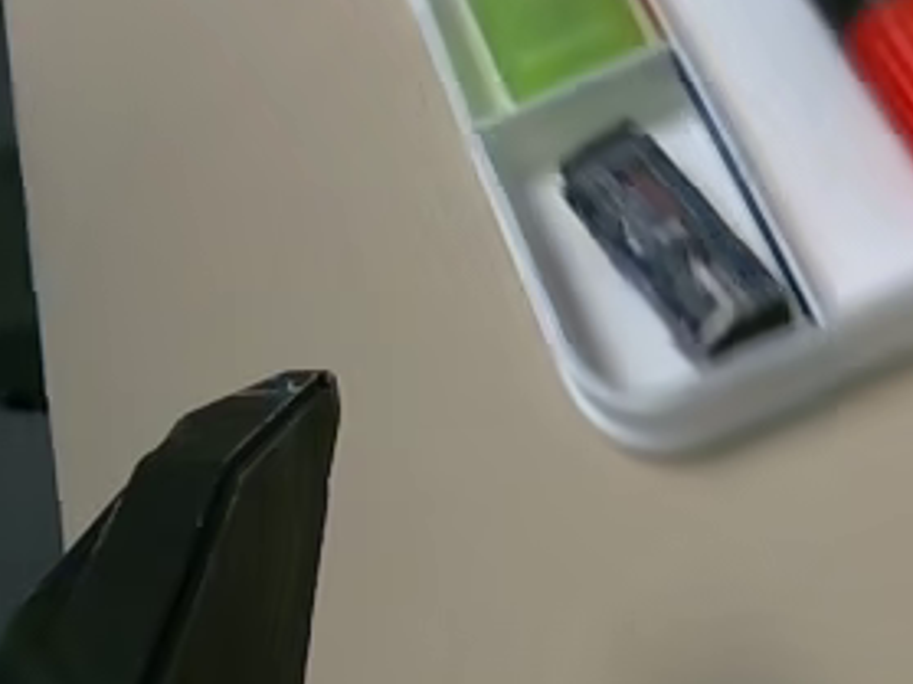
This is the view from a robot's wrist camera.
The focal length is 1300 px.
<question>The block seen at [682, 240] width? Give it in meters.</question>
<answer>roughly 0.017m</answer>
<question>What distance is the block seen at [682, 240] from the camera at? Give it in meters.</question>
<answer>roughly 0.199m</answer>
